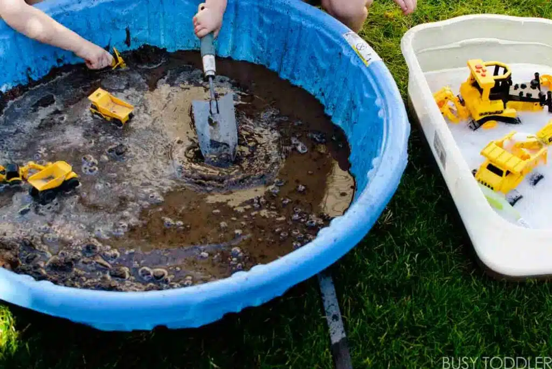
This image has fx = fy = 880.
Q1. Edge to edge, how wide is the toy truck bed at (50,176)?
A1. 0.05 m

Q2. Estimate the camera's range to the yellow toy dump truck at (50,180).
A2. 1.77 m

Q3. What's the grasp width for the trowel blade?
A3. 0.09 m

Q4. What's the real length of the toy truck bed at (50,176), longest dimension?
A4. 0.09 m

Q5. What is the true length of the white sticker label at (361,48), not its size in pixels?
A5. 0.08 m

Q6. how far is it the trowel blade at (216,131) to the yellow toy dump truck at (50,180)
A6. 0.37 m

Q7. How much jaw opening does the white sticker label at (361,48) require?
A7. 0.03 m

